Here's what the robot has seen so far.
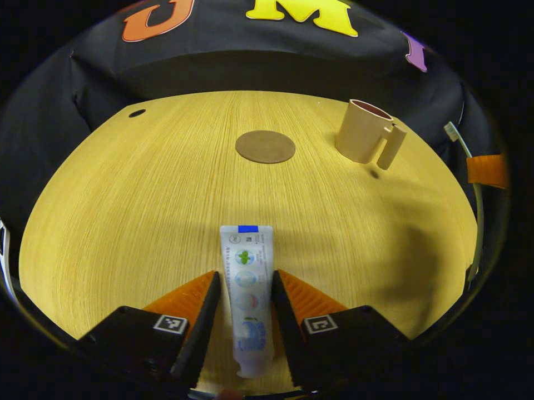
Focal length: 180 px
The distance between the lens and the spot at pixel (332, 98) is 49.5 cm.
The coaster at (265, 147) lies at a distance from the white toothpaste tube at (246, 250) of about 17.8 cm.
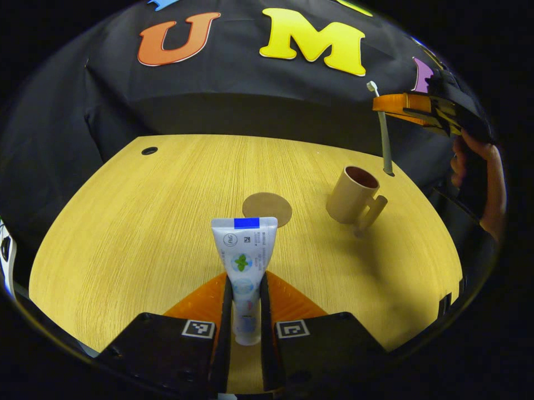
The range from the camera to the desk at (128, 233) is 25.2 cm.
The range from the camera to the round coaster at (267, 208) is 34.7 cm.
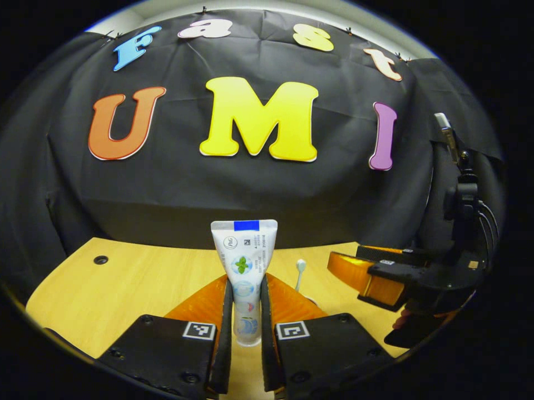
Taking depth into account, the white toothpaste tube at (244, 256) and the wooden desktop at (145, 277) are 42.9 cm apart.
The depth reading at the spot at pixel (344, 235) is 67.4 cm.
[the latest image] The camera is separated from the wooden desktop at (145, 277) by 35.0 cm.
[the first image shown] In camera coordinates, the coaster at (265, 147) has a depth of 24.8 cm.
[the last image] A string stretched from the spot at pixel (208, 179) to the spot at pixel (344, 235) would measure 57.1 cm.
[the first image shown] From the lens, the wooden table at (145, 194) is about 17.5 cm away.
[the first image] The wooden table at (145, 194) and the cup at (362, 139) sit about 30.2 cm from each other.
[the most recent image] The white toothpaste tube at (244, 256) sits 11.7 cm from the camera.
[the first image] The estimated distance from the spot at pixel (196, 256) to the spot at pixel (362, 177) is 23.9 cm.
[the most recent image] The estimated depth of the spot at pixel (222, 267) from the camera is 47.6 cm.
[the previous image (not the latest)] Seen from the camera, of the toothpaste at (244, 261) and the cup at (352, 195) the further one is the cup.
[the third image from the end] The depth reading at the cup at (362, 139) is 22.0 cm.
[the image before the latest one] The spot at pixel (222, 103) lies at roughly 46.9 cm from the camera.
